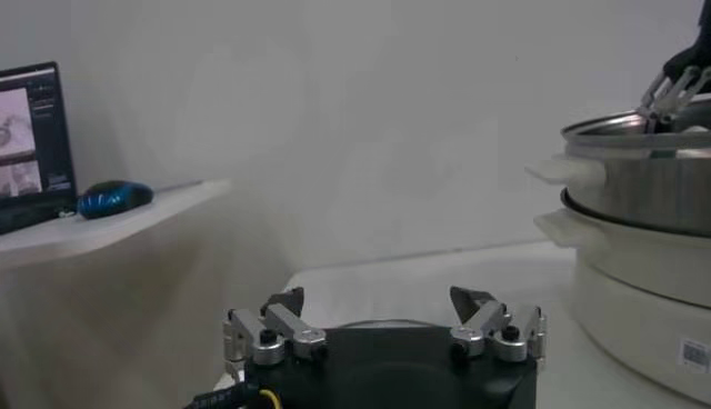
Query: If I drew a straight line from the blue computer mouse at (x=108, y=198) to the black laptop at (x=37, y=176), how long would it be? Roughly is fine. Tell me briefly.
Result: They're about 0.35 metres apart.
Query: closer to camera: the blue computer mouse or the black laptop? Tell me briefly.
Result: The blue computer mouse is in front.
